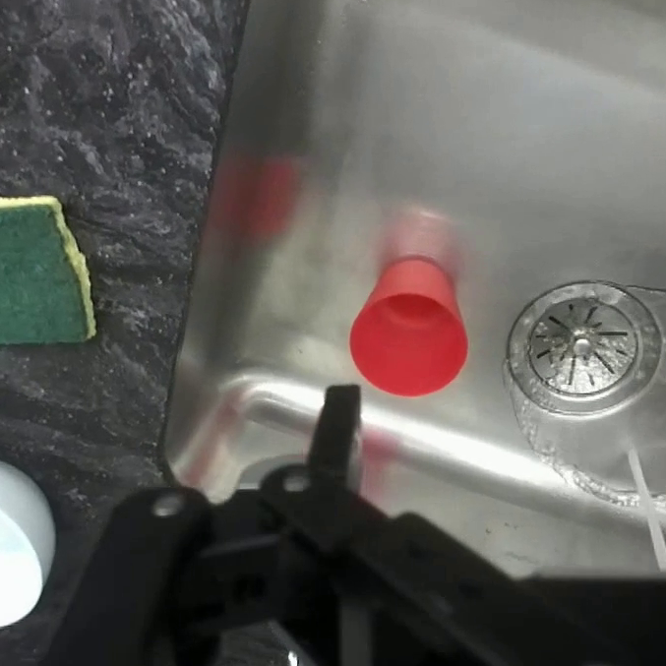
Copying the photo's arrangement of the drain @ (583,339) and the green sponge onto a shelf, which side would the green sponge occupy, right or left? left
If the wrist rolled 180 degrees so the camera is upside down, would the green sponge show up to the left or right of the drain? right
Would a depth camera at this viewpoint give the drain a lesser depth reading than the green sponge? no
